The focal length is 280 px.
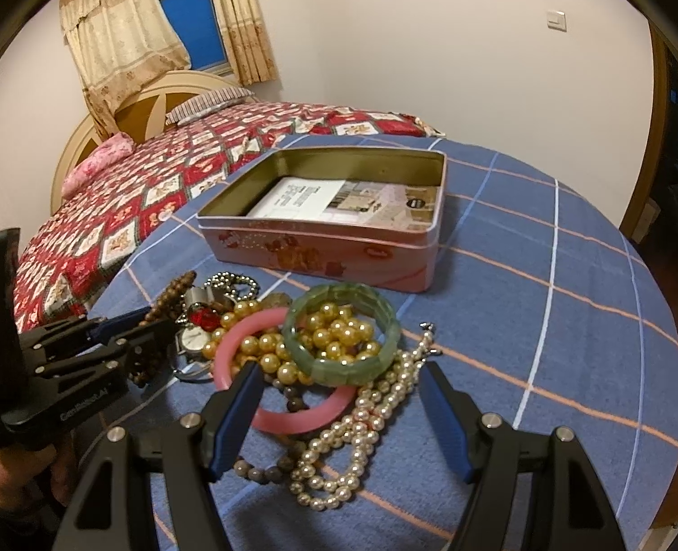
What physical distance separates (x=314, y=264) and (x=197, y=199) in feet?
0.82

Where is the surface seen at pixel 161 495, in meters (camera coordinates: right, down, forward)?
(-0.100, 0.120, 0.091)

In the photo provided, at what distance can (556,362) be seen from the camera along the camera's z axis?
4.78 inches

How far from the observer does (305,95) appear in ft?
6.80

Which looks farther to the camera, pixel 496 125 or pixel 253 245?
pixel 496 125

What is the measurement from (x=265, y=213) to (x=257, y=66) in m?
2.17

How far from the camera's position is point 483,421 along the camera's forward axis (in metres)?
0.07

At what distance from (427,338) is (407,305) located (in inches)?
1.15

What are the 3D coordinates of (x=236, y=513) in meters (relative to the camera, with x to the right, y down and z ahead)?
(-0.050, 0.114, 0.089)

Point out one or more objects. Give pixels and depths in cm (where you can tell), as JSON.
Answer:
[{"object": "printed card", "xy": [310, 199], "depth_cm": 28.9}, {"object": "pink bangle", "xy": [301, 420]}, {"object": "tin", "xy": [328, 258], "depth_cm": 18.6}]

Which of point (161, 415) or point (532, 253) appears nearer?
point (161, 415)

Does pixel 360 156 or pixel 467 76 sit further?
pixel 467 76

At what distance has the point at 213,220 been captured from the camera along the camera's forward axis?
0.20m

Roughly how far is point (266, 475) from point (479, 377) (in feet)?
0.40

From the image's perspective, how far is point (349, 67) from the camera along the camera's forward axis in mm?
1606

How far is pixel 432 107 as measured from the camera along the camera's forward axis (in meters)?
1.28

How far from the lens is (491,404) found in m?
0.12

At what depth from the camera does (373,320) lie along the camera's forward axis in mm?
161
